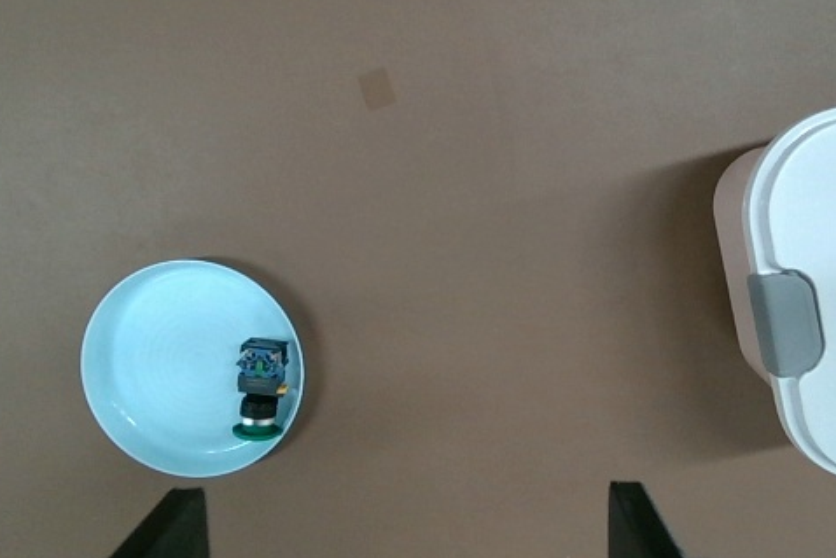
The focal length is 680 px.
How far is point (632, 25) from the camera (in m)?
0.54
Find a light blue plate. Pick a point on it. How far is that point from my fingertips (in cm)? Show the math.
Where the fingertips would meet: pixel (412, 496), depth ≈ 16.4 cm
Light blue plate: pixel (167, 329), depth ≈ 56.9 cm
Forward = object depth − fingertip depth = 56.9 − 16.4 = 40.5 cm
Right of the fingertips ≈ -23.2 cm
Down from the fingertips ≈ 1.3 cm
Straight-line distance = √(forward² + right² + down²) = √(40.5² + (-23.2)² + 1.3²) = 46.7 cm
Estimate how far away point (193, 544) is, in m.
0.14
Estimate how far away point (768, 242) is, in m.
0.41
